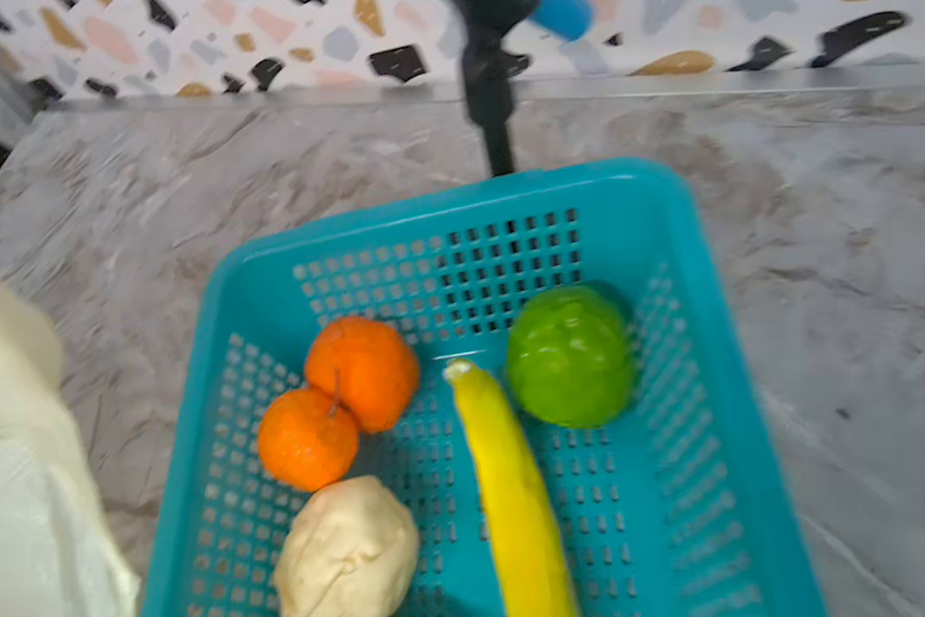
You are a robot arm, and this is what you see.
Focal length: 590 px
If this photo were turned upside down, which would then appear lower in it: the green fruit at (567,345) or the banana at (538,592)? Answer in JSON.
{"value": "the green fruit"}
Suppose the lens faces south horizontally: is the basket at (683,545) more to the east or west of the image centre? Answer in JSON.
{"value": "west"}
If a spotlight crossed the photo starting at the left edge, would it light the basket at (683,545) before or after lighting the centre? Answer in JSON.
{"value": "after"}
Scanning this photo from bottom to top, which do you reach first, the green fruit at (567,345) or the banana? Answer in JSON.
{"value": "the banana"}
